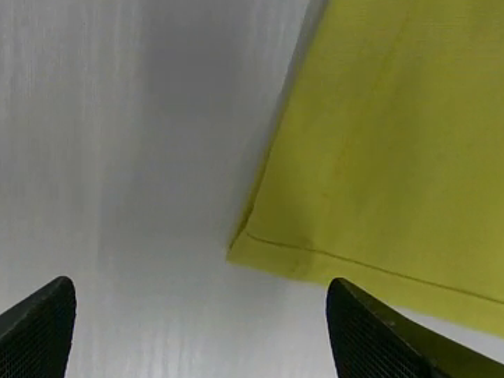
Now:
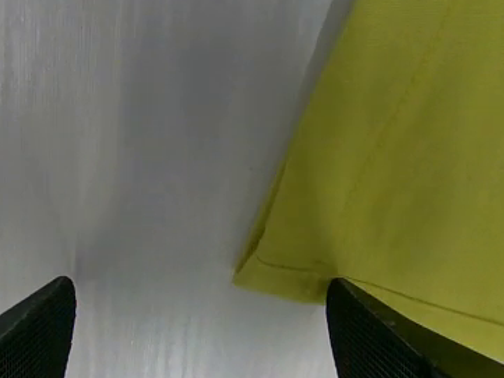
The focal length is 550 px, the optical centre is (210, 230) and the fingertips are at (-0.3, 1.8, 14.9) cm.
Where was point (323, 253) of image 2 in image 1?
[309, 231]
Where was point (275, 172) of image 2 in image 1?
[263, 154]
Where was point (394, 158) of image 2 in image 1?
[370, 141]
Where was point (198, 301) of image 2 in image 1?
[195, 277]
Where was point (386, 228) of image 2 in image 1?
[365, 206]
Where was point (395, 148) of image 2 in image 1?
[371, 132]
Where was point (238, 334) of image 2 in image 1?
[232, 308]
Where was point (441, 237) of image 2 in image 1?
[416, 214]
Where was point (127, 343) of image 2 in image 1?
[128, 322]
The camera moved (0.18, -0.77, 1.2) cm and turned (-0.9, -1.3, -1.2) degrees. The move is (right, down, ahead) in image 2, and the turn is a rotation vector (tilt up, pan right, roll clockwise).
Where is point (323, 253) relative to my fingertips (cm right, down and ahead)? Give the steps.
In image 1: (309, 231)
Lens distortion: small
With the camera's turn undone = (309, 231) rotated by (0.9, 1.3, 1.2) degrees = (322, 225)
Shift in y = 225 - 253 = -28 px
Pixels from centre = 225 - 230 = -5 px
Depth = (focal length · move down - pixels from centre · move ahead) / shift = (550 · (-0.77) - (-5) · 1.2) / (-28) = (-423.5 - (-6)) / (-28) = -417.5 / (-28) = 14.9 cm
Right of the camera = (x - centre x) · depth / focal length = (323 - 210) · 14.9 / 550 = 3.1 cm
Down from the camera = (y - centre y) · depth / focal length = (253 - 230) · 14.9 / 550 = 0.6 cm
From the fingertips = (right, down, depth) - fingertips = (3.1, 0.6, 14.9) - (-0.3, 1.8, 14.9) = (3.4, -1.2, 0.0) cm
Between the fingers? maybe
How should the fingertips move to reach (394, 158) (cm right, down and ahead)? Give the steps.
In image 1: (370, 141)
Lens distortion: small
With the camera's turn undone = (370, 141) rotated by (0.9, 1.3, 1.2) degrees = (386, 135)
Shift in y = 135 - 158 = -23 px
Pixels from centre = 135 - 230 = -95 px
Depth = (focal length · move down - pixels from centre · move ahead) / shift = (550 · (-0.77) - (-95) · 1.2) / (-23) = (-423.5 - (-114)) / (-23) = -309.5 / (-23) = 13.5 cm
Right of the camera = (x - centre x) · depth / focal length = (394 - 210) · 13.5 / 550 = 4.5 cm
Down from the camera = (y - centre y) · depth / focal length = (158 - 230) · 13.5 / 550 = -1.8 cm
From the fingertips = (right, down, depth) - fingertips = (4.5, -1.8, 13.5) - (-0.3, 1.8, 14.9) = (4.8, -3.6, -1.4) cm
Between the fingers? no
